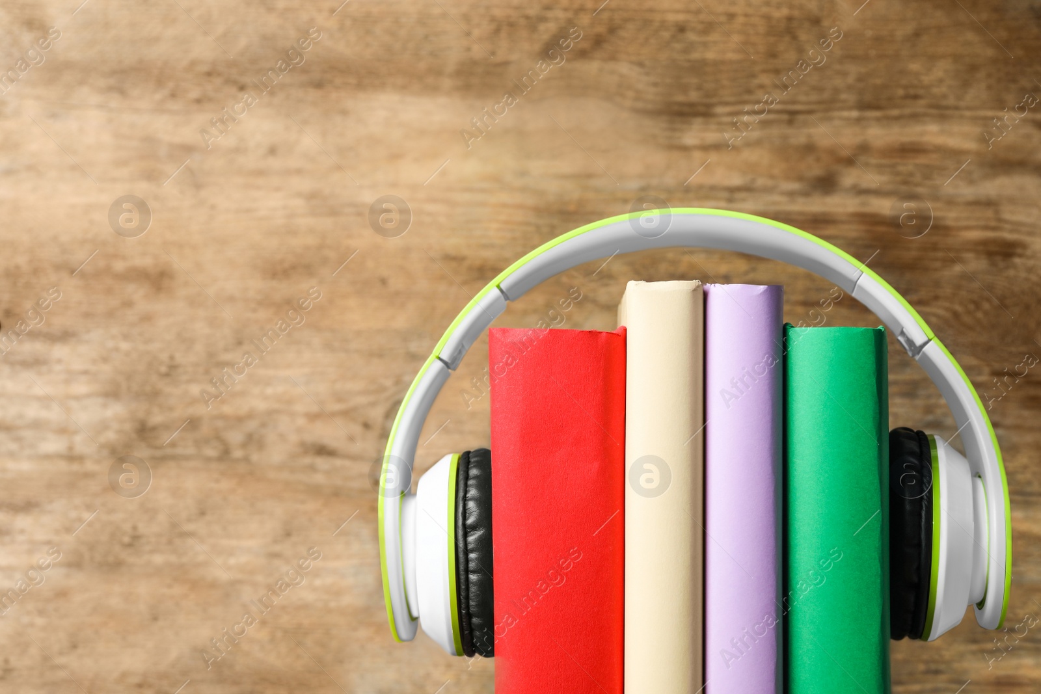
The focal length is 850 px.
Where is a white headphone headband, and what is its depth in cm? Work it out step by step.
Pixel: (723, 239)
Edge pixels: (426, 364), (957, 364)
Size in the image = 957 - 426 = 531 px
True size: about 16.3 cm
Distance = focal length * true size / size in the image = 850 * 16.3 / 531 = 26.1 cm
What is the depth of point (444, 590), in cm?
25.2
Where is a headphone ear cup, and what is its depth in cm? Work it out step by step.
Pixel: (910, 531)
Edge pixels: (908, 637), (910, 428)
Size in the image = sqrt((910 - 908)^2 + (637 - 428)^2) = 209 px
True size: about 6.1 cm
Distance = focal length * true size / size in the image = 850 * 6.1 / 209 = 24.8 cm
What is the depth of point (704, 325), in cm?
23.2
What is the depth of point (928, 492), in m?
0.246
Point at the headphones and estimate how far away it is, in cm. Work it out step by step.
Pixel: (920, 463)
Edge pixels: (384, 458), (999, 447)
Size in the image = sqrt((999 - 384)^2 + (458 - 447)^2) = 615 px
True size: about 18.6 cm
Distance = focal length * true size / size in the image = 850 * 18.6 / 615 = 25.7 cm
